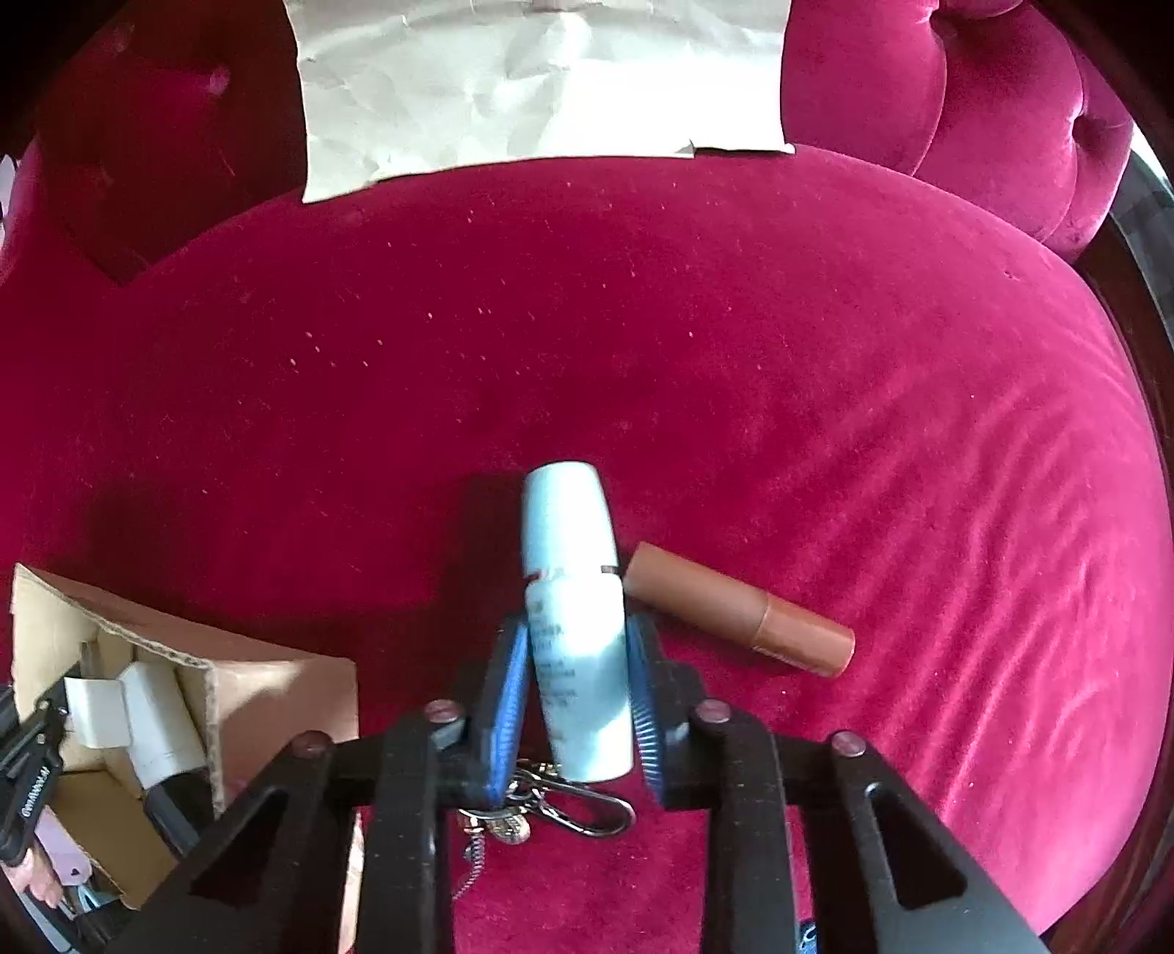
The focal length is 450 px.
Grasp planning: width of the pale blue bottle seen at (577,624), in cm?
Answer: 2.6 cm
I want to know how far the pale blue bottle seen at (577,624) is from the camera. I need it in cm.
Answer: 11.1 cm
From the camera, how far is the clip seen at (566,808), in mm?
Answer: 119 mm
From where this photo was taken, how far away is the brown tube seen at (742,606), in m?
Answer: 0.118 m
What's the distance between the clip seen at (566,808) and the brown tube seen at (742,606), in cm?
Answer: 8.3 cm
